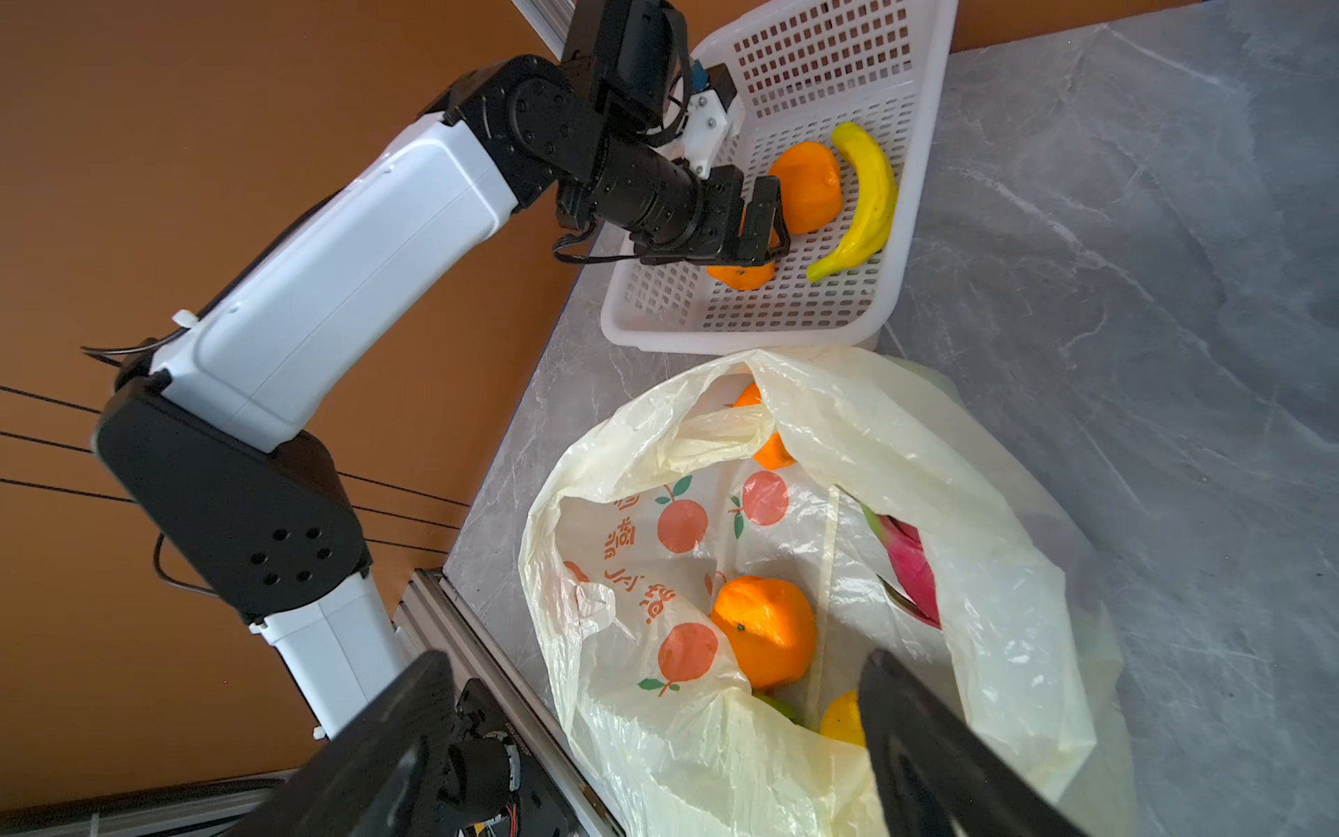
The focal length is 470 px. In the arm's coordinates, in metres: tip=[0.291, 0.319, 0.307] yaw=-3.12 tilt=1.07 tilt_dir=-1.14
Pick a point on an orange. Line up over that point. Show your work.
Orange: pixel (760, 614)
Spot straight below the gripper: (920, 673)
Error right in the image ~ -0.084 m
Error up in the image ~ 0.033 m
Image right, in the arm's axes = (cos(yaw), sin(yaw)) = (cos(-3.12), sin(-3.12)) = (-1.000, -0.022)
Image up, in the arm's axes = (-sin(yaw), cos(yaw)) = (0.022, -1.000)
Move = error right * image right + error up * image up = -0.084 * (-1.000, -0.022) + 0.033 * (0.022, -1.000) = (0.085, -0.031) m
Goal = tip + move = (0.291, 0.319) + (0.085, -0.031) = (0.376, 0.288) m
Distance to move = sqrt(0.085**2 + (-0.031)**2) = 0.090 m
Already lined up (within 0.02 m)? 0.090 >= 0.02, so no
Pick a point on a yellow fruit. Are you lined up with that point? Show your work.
Yellow fruit: pixel (862, 242)
Spot straight below the gripper: (920, 673)
Error right in the image ~ 0.031 m, ignoring height (the point only appears left of the landing spot because of the viewpoint)
Error up in the image ~ 0.307 m
Image right, in the arm's axes = (cos(yaw), sin(yaw)) = (cos(-3.12), sin(-3.12)) = (-1.000, -0.022)
Image up, in the arm's axes = (-sin(yaw), cos(yaw)) = (0.022, -1.000)
Move = error right * image right + error up * image up = 0.031 * (-1.000, -0.022) + 0.307 * (0.022, -1.000) = (-0.024, -0.308) m
Goal = tip + move = (0.291, 0.319) + (-0.024, -0.308) = (0.267, 0.011) m
Distance to move = sqrt((-0.024)**2 + (-0.308)**2) = 0.309 m
Lined up (within 0.02 m)? 0.309 >= 0.02, so no
